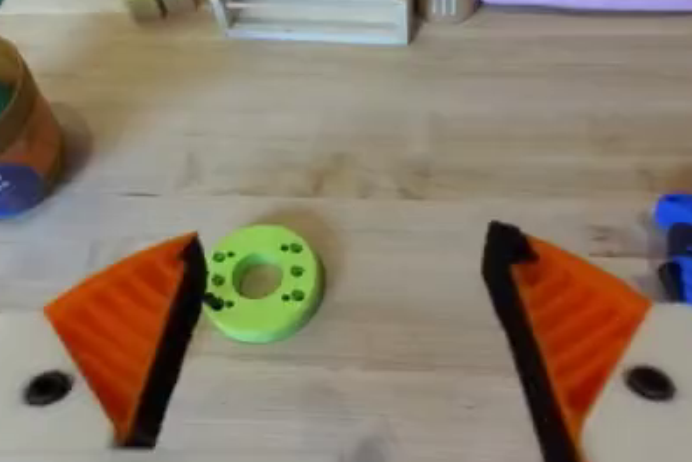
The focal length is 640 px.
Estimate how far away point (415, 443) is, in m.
0.405
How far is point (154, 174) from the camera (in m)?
0.548
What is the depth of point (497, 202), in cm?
49.4
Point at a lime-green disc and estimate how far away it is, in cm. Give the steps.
Pixel: (259, 321)
Opposite edges: (263, 224), (263, 342)
Span in pixels = 342 − 224 = 118 px
True span ≈ 8.9 cm
Distance from the camera = focal length × true span ÷ span in pixels = 640 × 8.9 ÷ 118 = 48.3 cm
